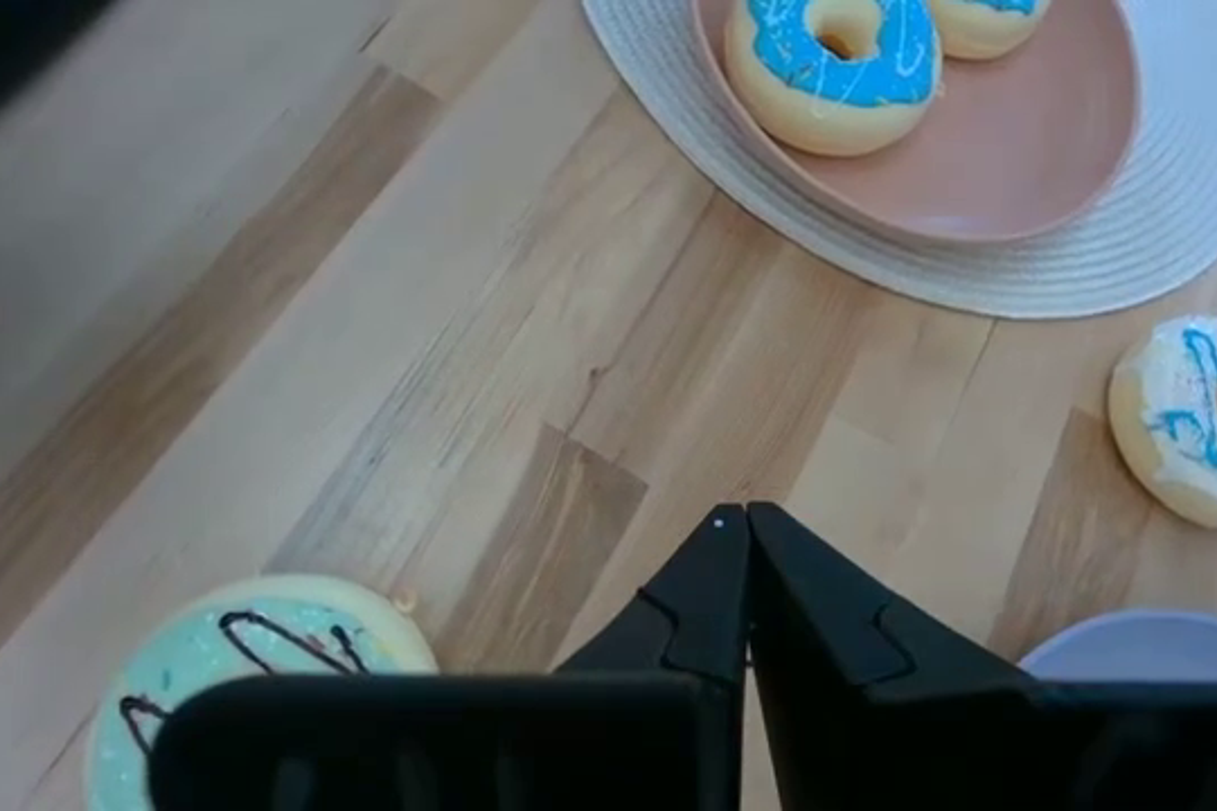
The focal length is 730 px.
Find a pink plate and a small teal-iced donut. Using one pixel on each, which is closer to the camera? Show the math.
Pink plate: at (1001, 167), depth ≈ 29.9 cm
Small teal-iced donut: at (830, 59), depth ≈ 26.1 cm
Comparison: 26.1 < 29.9
Closer: small teal-iced donut
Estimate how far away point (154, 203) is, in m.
0.23
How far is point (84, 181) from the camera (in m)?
0.23
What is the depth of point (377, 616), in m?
0.19
